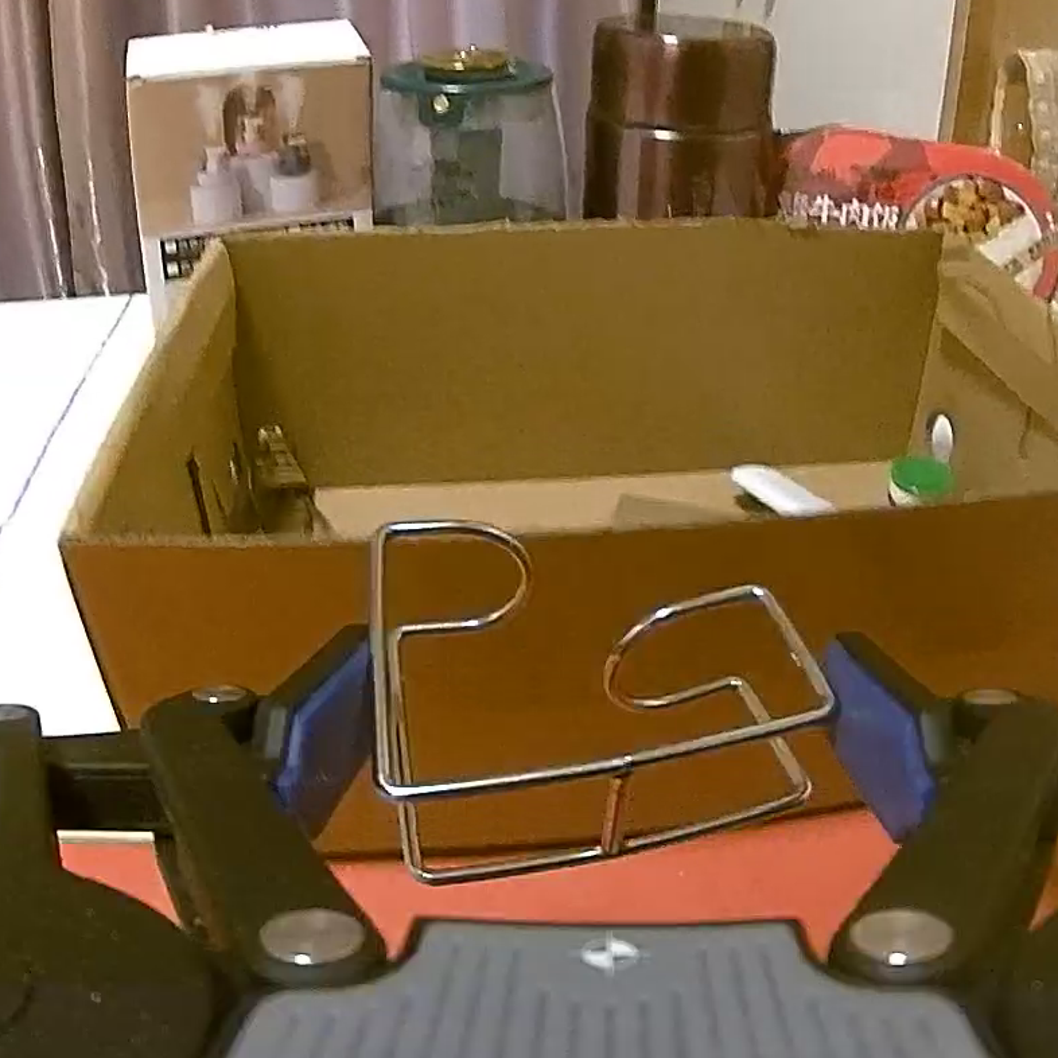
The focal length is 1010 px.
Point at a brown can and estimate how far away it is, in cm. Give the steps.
Pixel: (683, 137)
Edge pixels: (589, 114), (772, 121)
Apparent span = √((772 - 589)² + (121 - 114)²) = 183 px
Physical span ≈ 10.6 cm
Depth = focal length × physical span / apparent span = 1010 × 10.6 / 183 = 58.5 cm
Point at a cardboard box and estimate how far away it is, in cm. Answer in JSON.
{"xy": [248, 125], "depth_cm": 49.4}
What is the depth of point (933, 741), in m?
0.097
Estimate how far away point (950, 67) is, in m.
0.710
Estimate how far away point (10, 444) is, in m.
0.482
